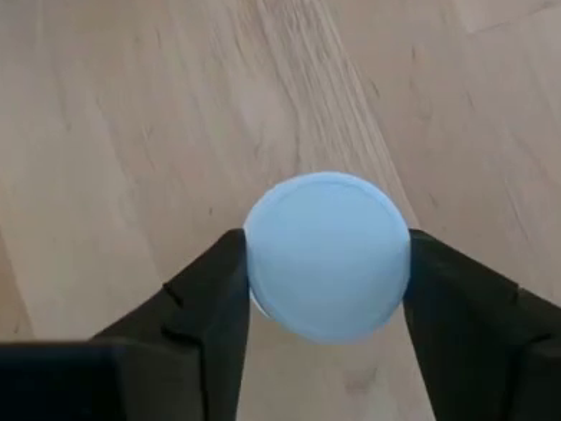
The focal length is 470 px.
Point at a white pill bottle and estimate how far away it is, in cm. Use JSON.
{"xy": [329, 253], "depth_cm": 9.7}
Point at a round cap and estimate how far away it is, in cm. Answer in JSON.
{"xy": [257, 272], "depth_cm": 9.8}
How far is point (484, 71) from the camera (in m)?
0.178
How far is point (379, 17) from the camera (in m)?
0.179
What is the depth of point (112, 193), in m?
0.165
